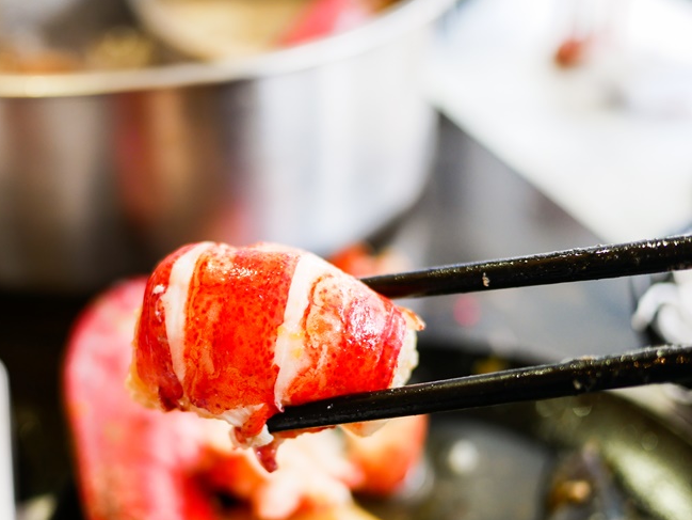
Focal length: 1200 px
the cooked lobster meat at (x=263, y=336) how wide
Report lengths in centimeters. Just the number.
4.9

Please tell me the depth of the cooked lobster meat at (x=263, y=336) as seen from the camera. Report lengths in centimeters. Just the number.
20.7

